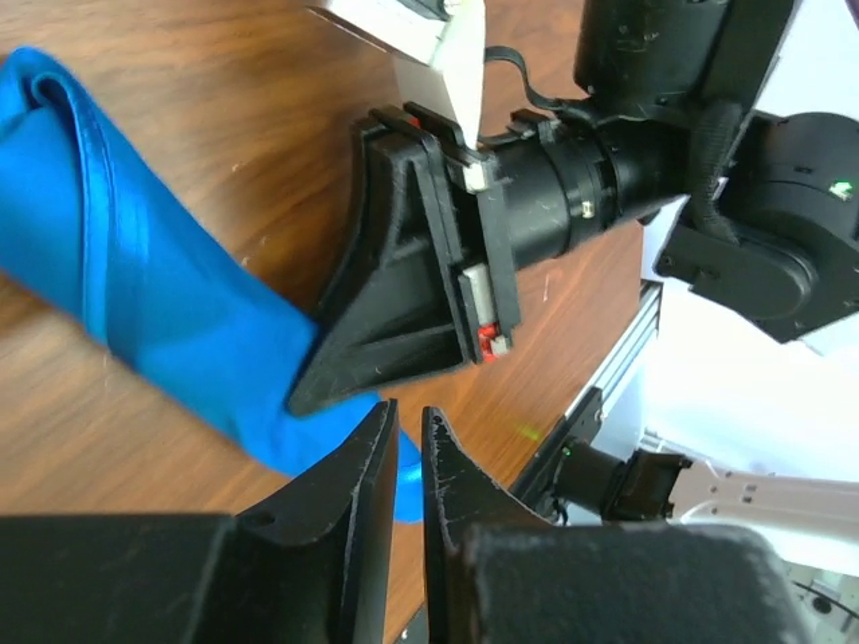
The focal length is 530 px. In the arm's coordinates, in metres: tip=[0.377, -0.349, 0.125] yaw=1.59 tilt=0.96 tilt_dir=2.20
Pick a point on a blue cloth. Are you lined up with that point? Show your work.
Blue cloth: at (97, 235)
Where the gripper would land if lowered straight down: (246, 339)
Offset right in the picture: about -0.043 m
Offset up in the picture: about 0.046 m
Picture right, in the arm's axes = (cos(yaw), sin(yaw)) = (cos(1.59), sin(1.59)) = (-0.019, 1.000)
Picture up, in the arm's axes = (-sin(yaw), cos(yaw)) = (-1.000, -0.019)
Move = offset right * picture right + offset up * picture up = -0.043 * (-0.019, 1.000) + 0.046 * (-1.000, -0.019) = (-0.045, -0.044) m
Goal = tip + move = (0.377, -0.349) + (-0.045, -0.044) = (0.332, -0.393) m
Distance to move = sqrt((-0.045)^2 + (-0.044)^2) = 0.063 m
Lined up (within 0.02 m)? 0.063 >= 0.02, so no
